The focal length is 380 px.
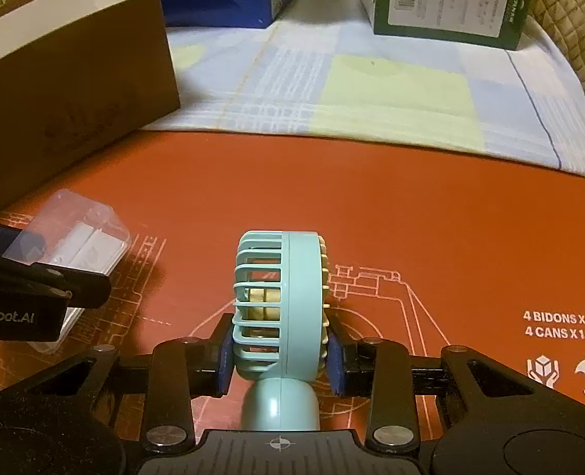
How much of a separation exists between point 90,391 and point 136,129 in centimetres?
30.1

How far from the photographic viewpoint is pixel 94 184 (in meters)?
0.279

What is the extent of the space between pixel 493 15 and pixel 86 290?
50.4 cm

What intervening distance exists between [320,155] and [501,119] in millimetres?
184

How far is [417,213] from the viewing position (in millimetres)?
254

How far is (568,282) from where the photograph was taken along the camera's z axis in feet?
0.705

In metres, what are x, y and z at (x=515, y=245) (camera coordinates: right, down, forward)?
(0.153, 0.006, 0.235)

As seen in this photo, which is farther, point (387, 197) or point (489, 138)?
point (489, 138)

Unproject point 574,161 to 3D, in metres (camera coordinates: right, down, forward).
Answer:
(0.260, -0.068, 0.283)

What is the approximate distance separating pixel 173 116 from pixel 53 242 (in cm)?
18.0

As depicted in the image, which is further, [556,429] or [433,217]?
[433,217]

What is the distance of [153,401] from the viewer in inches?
2.66

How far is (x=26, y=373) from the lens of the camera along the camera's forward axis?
7.20 inches

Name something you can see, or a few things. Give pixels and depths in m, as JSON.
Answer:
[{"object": "small light-blue fan", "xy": [280, 302], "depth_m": 0.119}, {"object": "checked cloth", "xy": [358, 90], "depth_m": 0.340}]

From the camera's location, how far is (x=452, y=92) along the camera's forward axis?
34.1 cm

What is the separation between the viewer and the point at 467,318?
0.206 meters

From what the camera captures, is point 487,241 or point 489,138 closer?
point 487,241

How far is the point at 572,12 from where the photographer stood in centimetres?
44.1
